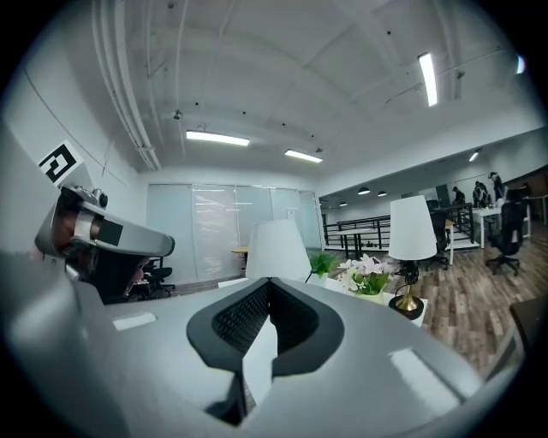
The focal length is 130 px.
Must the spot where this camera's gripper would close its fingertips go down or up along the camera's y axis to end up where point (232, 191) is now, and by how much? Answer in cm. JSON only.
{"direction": "up", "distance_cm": 72.6}

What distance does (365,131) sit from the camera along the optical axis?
2.849m

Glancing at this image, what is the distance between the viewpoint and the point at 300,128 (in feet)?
10.156

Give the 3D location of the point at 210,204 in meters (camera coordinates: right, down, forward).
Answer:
(-1.517, -0.286, 2.921)

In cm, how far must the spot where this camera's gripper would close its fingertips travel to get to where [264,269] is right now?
23.9

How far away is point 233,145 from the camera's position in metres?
3.167

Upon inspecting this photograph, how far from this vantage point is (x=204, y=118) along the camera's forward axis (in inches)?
88.25

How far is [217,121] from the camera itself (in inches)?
95.02

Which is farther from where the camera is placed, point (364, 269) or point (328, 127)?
point (328, 127)

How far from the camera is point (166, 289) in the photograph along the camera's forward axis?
187.6cm

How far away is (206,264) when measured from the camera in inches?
103.64

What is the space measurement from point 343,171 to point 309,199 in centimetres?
154.3

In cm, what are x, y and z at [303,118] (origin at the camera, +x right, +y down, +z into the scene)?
(75.1, -245.0, 272.3)

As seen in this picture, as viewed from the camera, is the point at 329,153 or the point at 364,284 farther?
the point at 329,153

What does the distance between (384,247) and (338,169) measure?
2.833 meters

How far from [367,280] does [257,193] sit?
11.436ft

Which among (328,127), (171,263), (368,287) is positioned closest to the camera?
(368,287)

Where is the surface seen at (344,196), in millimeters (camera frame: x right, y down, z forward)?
(3024, -869, 5050)

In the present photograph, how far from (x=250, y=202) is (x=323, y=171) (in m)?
2.956

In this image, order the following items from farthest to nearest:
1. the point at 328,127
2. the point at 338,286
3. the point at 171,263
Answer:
the point at 328,127 → the point at 171,263 → the point at 338,286

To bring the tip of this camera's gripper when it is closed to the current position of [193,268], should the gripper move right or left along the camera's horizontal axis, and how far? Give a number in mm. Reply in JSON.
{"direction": "left", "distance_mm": 1740}

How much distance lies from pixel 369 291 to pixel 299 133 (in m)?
3.985

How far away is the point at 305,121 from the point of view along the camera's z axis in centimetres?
283.5

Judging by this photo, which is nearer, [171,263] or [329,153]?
[171,263]

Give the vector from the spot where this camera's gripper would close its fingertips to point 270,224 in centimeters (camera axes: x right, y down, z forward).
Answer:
(-0.2, -3.1, 25.6)

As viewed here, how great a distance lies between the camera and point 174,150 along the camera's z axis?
2.588 metres

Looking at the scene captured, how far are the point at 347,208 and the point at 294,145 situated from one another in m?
3.428
